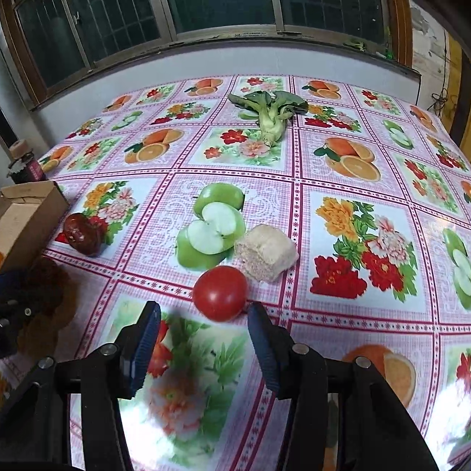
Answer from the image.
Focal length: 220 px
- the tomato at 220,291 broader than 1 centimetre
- Yes
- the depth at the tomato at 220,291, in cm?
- 11.4 centimetres
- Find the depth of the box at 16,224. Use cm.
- 24.0 centimetres
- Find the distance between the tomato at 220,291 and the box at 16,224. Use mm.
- 313 millimetres
